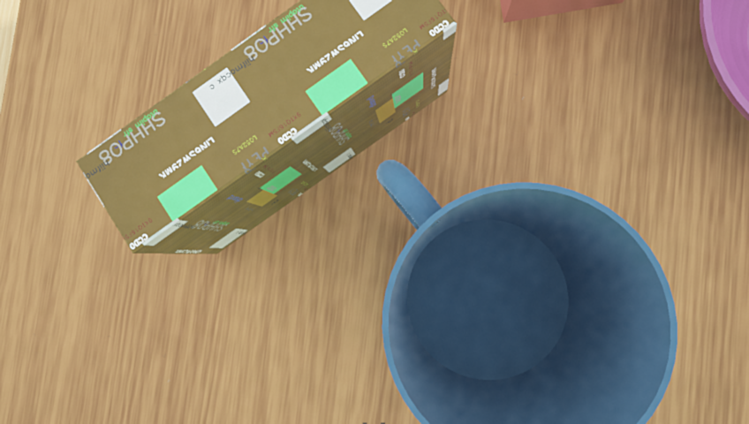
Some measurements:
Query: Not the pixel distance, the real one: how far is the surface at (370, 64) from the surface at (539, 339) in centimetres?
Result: 15
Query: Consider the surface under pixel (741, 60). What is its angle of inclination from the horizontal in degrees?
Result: 31
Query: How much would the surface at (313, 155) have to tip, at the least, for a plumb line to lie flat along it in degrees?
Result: 0
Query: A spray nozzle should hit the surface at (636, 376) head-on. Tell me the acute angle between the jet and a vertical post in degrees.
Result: 89
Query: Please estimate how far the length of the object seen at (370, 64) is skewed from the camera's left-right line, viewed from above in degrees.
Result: 35
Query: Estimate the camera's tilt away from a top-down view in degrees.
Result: 7
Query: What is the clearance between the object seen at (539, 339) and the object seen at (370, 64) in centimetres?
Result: 2
